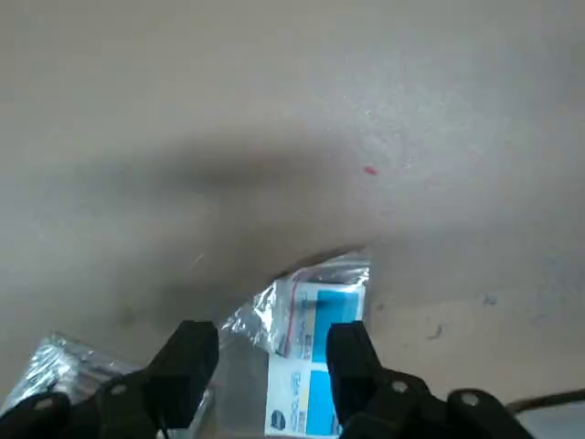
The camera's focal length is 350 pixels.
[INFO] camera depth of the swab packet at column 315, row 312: 20.2 cm
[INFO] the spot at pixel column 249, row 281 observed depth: 20.4 cm
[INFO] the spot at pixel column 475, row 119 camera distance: 18.5 cm
